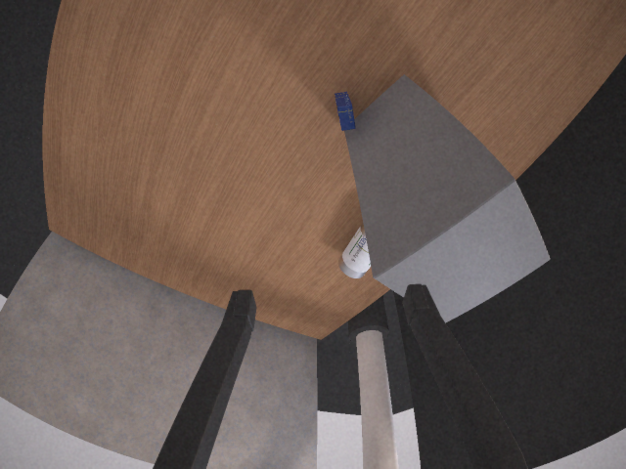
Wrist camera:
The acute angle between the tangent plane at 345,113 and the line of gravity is 90 deg.
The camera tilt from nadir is 43 deg.
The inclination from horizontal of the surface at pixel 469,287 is 0 deg.
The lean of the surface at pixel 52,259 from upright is 0 deg.
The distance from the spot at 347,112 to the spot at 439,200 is 15.0 cm.
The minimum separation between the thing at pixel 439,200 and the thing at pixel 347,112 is 0.9 cm.
